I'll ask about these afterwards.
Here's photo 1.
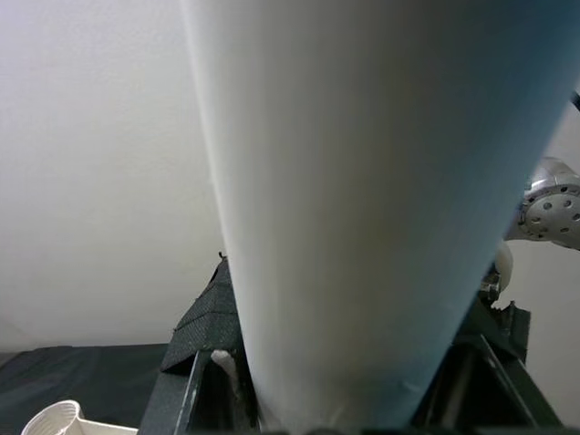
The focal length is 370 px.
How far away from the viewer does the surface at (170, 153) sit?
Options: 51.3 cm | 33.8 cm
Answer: 51.3 cm
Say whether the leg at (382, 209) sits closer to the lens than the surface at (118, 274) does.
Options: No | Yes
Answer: Yes
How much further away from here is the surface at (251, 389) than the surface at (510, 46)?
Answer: 2.7 cm
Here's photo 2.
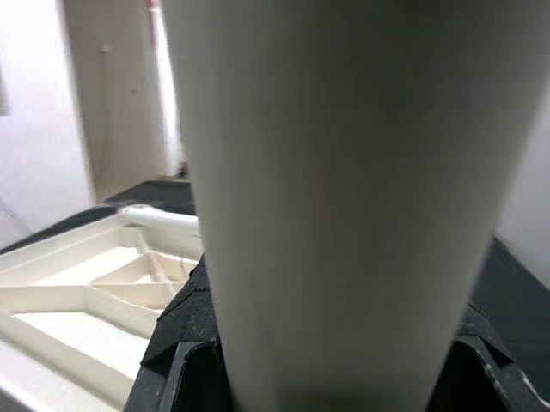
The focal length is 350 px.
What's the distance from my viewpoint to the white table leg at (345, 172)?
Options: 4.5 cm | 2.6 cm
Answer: 4.5 cm
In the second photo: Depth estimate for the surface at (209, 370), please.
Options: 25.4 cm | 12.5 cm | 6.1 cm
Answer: 6.1 cm
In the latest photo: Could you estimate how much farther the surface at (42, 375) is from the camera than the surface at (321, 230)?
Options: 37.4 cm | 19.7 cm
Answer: 19.7 cm
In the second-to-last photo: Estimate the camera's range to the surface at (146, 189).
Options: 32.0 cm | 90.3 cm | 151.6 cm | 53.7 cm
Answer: 53.7 cm
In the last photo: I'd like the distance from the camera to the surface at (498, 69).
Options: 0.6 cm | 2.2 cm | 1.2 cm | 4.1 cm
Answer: 4.1 cm
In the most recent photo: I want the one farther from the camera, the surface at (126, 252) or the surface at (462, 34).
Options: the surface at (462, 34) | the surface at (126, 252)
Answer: the surface at (126, 252)
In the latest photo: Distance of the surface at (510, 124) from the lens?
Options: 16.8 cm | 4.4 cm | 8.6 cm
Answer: 4.4 cm
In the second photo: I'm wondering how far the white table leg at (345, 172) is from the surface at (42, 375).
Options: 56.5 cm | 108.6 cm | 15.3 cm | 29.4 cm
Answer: 29.4 cm
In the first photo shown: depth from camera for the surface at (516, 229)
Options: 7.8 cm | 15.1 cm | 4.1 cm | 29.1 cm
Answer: 29.1 cm
